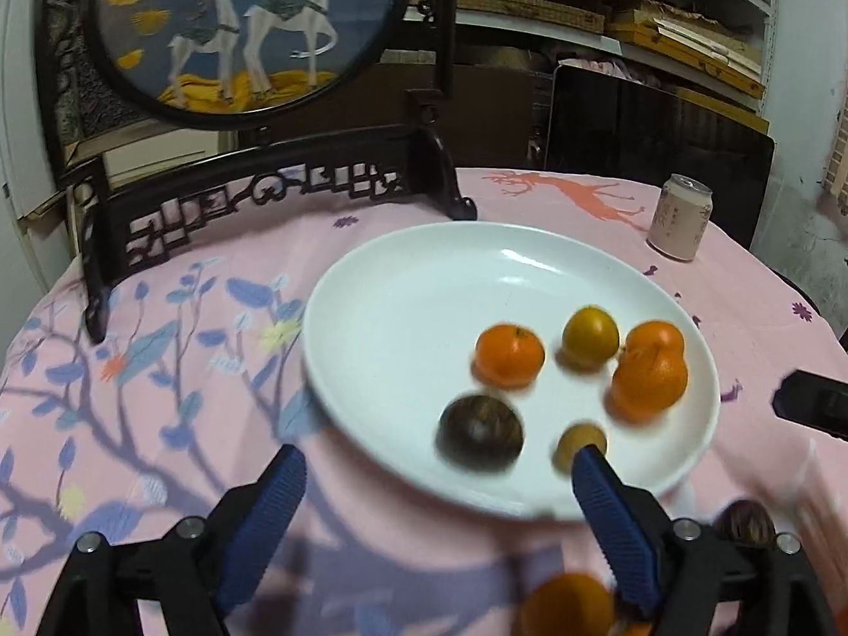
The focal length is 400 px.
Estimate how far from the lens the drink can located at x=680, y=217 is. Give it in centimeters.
~36.2 centimeters
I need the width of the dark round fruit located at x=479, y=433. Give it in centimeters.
~4.0 centimeters
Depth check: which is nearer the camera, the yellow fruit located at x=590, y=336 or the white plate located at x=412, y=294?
The yellow fruit
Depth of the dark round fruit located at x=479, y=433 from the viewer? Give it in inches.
~6.6 inches
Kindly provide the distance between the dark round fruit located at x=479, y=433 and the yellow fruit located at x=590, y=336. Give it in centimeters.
~9.9 centimeters
